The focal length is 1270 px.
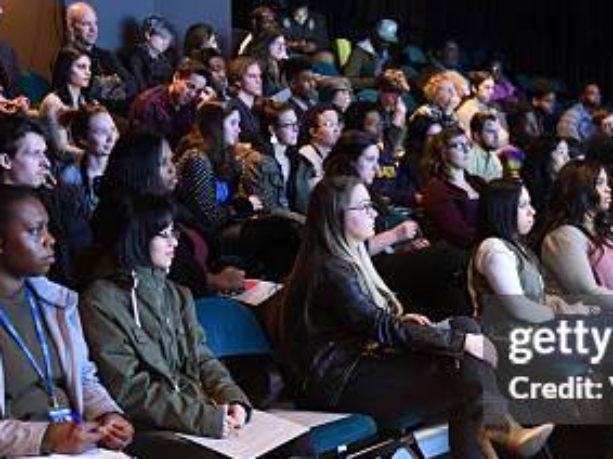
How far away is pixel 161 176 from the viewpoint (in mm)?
4086

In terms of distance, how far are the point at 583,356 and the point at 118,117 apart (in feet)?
9.69

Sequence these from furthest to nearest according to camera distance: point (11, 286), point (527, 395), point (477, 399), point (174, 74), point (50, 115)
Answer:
point (174, 74), point (50, 115), point (527, 395), point (477, 399), point (11, 286)

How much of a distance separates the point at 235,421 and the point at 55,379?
0.49 meters

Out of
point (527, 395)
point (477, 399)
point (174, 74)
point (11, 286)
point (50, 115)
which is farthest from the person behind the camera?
point (174, 74)

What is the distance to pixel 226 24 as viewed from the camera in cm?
837

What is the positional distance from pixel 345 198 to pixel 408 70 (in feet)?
22.5

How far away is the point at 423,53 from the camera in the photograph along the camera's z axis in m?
12.0

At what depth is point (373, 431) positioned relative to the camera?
3.68 meters

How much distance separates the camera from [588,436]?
15.9 feet

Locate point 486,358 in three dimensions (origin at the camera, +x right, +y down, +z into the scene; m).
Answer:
(0.54, 0.39, 3.84)

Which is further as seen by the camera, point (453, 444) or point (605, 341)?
point (605, 341)

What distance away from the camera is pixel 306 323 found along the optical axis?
3813 millimetres

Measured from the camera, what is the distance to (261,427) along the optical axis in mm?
3297

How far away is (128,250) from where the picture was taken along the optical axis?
3.24 m

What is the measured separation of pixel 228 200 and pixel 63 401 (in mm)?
2748

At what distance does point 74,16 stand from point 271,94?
1.42m

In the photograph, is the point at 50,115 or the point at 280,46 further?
the point at 280,46

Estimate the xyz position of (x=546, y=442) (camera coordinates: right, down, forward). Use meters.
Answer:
(0.91, 0.81, 4.78)

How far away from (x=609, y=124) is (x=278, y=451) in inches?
260

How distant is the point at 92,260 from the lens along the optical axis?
3315 mm

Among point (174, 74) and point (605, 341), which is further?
point (174, 74)

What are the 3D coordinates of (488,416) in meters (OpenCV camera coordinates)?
(0.59, 0.60, 4.10)
